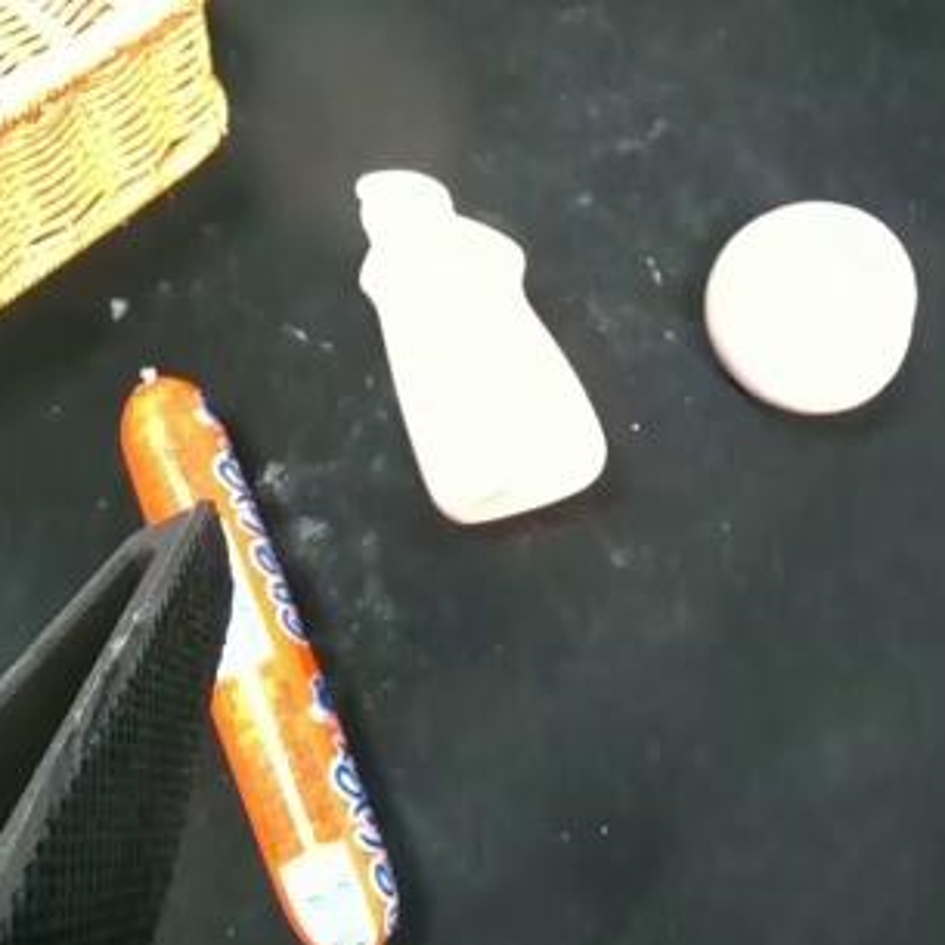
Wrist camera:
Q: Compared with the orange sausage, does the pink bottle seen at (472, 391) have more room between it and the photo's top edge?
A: No
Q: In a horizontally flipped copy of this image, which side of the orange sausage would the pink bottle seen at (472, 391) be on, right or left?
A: Left
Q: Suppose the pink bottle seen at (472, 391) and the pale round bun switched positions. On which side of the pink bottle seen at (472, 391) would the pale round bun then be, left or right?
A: Left
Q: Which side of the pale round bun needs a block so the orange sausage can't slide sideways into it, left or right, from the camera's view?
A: Left
